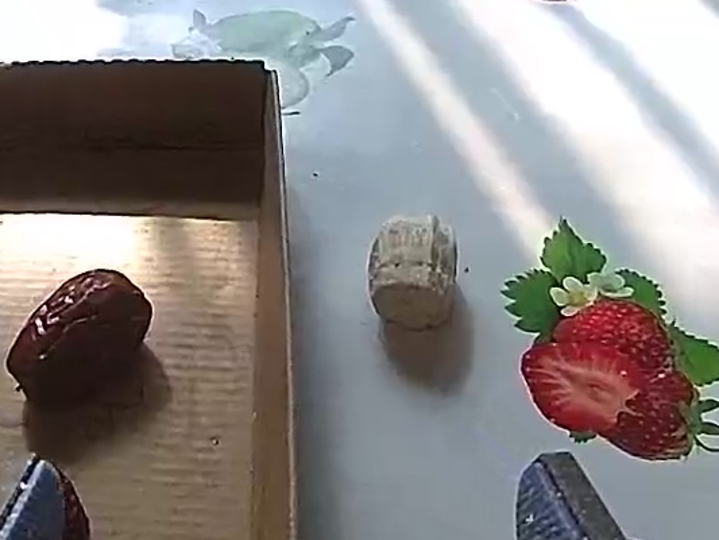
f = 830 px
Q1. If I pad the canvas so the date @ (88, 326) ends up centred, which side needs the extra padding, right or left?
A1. Left.

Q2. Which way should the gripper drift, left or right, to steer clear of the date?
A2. Right.

